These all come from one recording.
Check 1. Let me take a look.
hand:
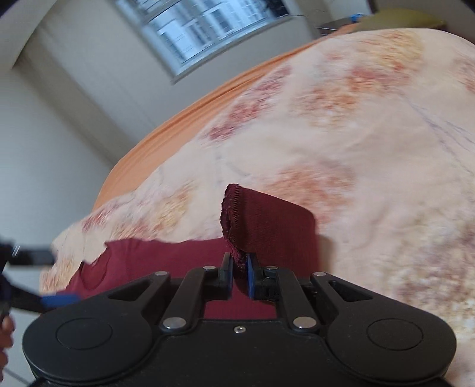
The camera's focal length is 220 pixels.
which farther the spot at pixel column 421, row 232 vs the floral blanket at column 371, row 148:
the floral blanket at column 371, row 148
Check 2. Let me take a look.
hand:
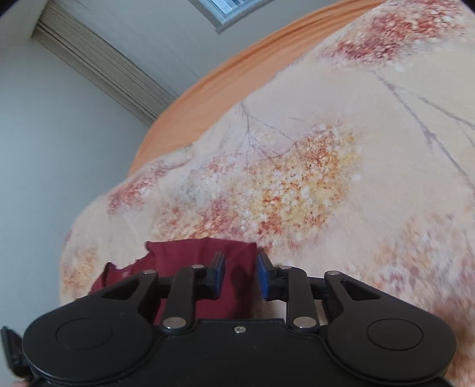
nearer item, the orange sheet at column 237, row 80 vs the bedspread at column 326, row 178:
the bedspread
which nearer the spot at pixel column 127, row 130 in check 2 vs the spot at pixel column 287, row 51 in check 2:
the spot at pixel column 287, row 51 in check 2
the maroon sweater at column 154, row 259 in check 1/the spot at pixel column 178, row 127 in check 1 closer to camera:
the maroon sweater at column 154, row 259 in check 1
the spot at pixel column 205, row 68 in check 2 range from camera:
1930 mm
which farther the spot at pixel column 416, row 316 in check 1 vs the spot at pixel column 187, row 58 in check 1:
the spot at pixel column 187, row 58 in check 1
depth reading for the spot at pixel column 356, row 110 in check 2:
190 mm
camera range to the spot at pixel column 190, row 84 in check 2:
2040 mm
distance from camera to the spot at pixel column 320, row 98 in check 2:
231 mm
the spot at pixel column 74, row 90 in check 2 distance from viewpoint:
1554 mm
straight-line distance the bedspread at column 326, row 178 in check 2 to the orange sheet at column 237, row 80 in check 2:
674 mm
